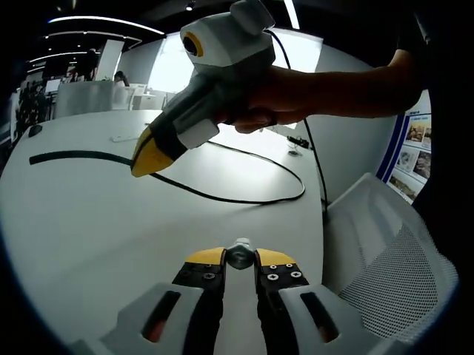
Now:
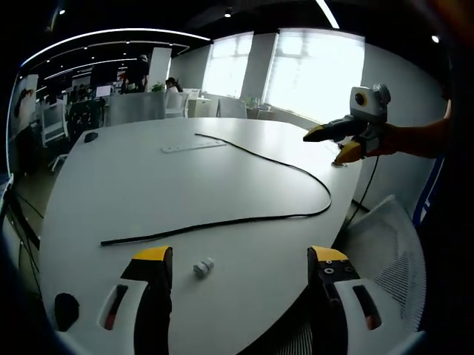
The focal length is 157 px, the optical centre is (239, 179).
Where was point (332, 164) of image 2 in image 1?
[290, 154]
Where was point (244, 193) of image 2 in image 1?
[216, 181]
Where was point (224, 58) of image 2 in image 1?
[174, 53]
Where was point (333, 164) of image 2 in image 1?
[290, 154]
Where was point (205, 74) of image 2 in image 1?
[153, 69]
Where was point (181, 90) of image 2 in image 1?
[127, 85]
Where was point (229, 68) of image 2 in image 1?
[178, 63]
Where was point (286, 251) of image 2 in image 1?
[286, 240]
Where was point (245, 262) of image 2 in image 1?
hidden
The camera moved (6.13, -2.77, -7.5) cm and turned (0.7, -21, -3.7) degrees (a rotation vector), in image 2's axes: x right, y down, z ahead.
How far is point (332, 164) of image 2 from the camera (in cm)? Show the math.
In image 1: (290, 154)
Lens distortion: too large to triangulate
Depth by eye: about 84.9 cm
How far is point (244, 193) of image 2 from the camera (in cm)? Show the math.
In image 1: (216, 181)
Lens distortion: small
Corrected for the turn = (216, 181) rotated by (-0.7, 21, 3.7) degrees = (274, 183)
Shift in x = 274 - 244 = 30 px
Pixels from centre = 274 - 239 = 35 px
Depth = (focal length * move right - pixels from centre * move ahead) / shift = (157 * 6.13 - 35 * (-7.5)) / 30 = (962.41 - (-262.5)) / 30 = 1224.91 / 30 = 40.8 cm
